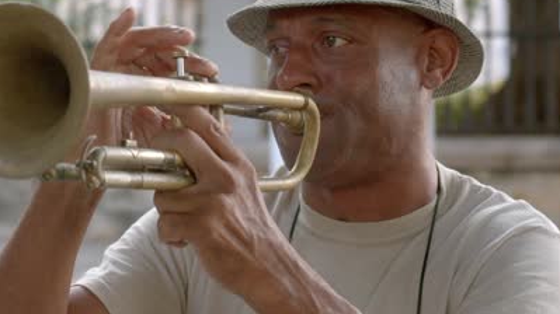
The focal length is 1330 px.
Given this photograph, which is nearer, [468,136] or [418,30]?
[418,30]

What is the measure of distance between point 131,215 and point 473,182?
8.50 m

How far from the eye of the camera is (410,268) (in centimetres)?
218

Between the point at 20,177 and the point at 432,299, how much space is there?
30.6 inches

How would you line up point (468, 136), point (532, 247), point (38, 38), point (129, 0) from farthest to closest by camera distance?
point (129, 0)
point (468, 136)
point (532, 247)
point (38, 38)

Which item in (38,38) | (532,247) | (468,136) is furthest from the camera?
(468,136)

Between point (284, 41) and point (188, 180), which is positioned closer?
point (188, 180)

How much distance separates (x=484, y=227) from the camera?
84.8 inches

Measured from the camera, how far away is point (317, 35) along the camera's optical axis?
7.16ft

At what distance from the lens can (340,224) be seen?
2.26 m

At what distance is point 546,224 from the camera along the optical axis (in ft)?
7.05

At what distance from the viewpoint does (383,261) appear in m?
2.21

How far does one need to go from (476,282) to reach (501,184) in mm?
8330

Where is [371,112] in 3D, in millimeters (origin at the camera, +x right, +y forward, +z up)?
(147, 2176, 72)

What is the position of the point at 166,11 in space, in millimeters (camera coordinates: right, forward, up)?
(-1057, 12361, 1353)

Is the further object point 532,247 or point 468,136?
point 468,136

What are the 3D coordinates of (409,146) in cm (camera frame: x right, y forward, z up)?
(22, 226, 2)

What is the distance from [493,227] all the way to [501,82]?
33.2ft

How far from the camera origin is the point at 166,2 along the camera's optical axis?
40.2ft

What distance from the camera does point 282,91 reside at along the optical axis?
2102 mm

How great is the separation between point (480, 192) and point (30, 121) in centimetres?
86

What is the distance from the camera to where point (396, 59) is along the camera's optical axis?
223 centimetres

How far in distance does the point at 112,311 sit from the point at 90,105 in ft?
2.58
